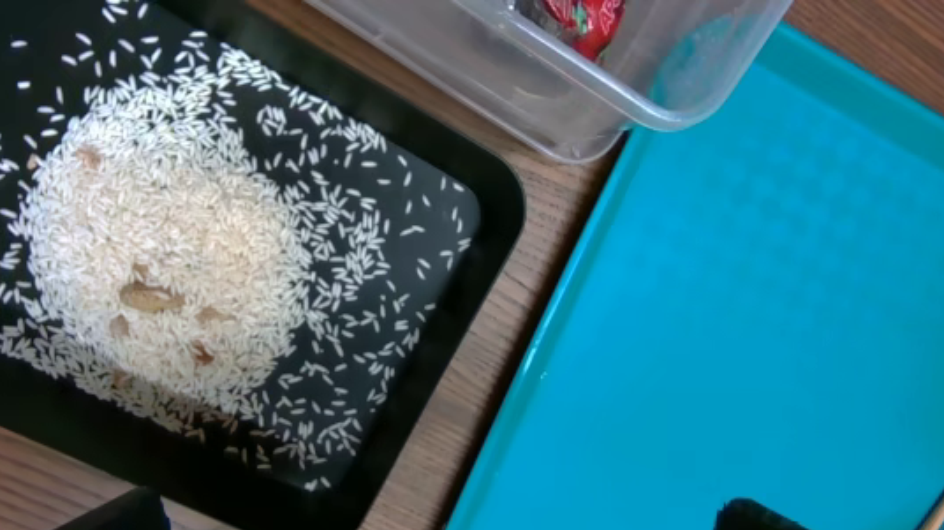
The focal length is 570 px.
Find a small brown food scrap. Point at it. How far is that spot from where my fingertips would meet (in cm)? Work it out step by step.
Where the fingertips would meet: at (438, 521), depth ≈ 9.5 cm
Small brown food scrap: at (147, 298), depth ≈ 25.2 cm
Ahead = object depth − fingertip depth = 25.2 − 9.5 = 15.7 cm
Right of the fingertips ≈ -13.0 cm
Down from the fingertips ≈ -4.3 cm
Distance = √(ahead² + right² + down²) = √(15.7² + (-13.0)² + (-4.3)²) = 20.8 cm
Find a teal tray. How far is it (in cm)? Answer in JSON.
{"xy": [765, 363], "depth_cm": 30.1}
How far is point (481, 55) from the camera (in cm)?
25.6
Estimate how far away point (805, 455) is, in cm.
31.1
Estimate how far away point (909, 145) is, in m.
0.29
